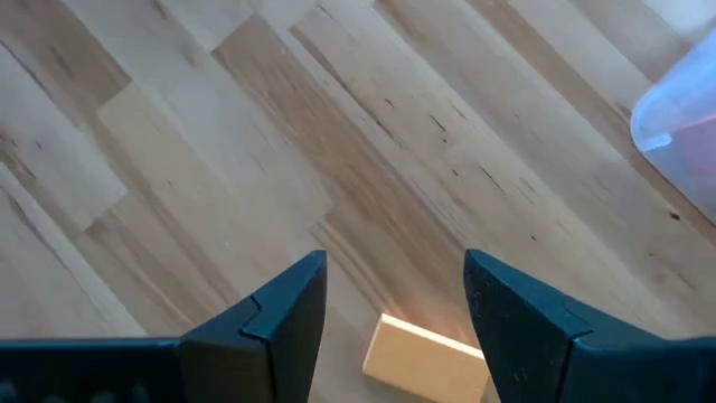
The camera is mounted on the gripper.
depth from camera for pixel <495, 272>
A) 0.088 m
B) 0.009 m
C) 0.042 m
D) 0.020 m
A)

How far into the scene is pixel <493, 28>, counting from the camera?
A) 0.217 m
B) 0.364 m
A)

For this image, determine the depth of pixel <71, 66>.
A) 0.141 m
B) 0.217 m
B)

please estimate depth for pixel <382, 330>
A) 0.412 m
B) 0.188 m
B)

How far is pixel <300, 279> from where the picture was taken?
A) 0.045 m
B) 0.154 m
C) 0.084 m
D) 0.025 m
C)

Taking 0.14 m as the threshold, is pixel <234, 105> beyond it from the camera?
A) Yes
B) No
A)

